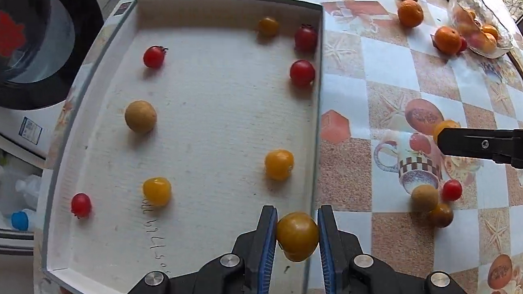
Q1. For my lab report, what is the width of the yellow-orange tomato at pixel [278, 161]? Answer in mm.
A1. 20 mm.

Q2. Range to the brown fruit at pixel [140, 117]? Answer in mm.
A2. 166 mm.

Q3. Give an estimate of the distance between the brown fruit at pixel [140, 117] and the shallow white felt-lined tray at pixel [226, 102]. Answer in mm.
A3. 74 mm.

